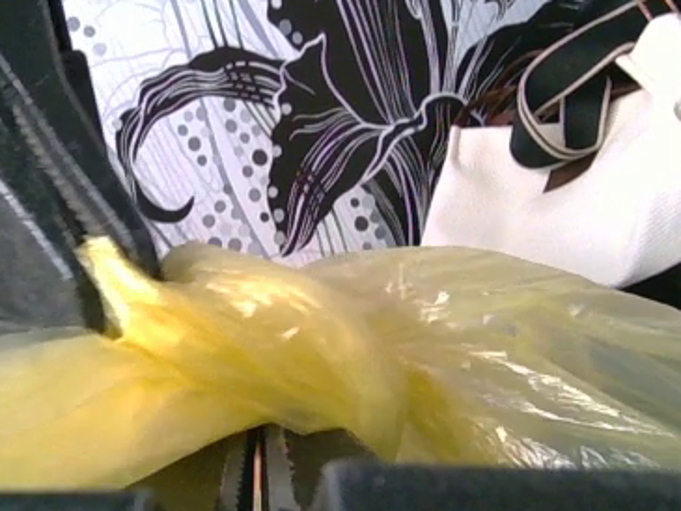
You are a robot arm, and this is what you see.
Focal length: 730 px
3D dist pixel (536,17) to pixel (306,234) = 32 cm
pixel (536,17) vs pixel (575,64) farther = pixel (536,17)
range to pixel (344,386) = 12 cm
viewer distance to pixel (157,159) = 66 cm
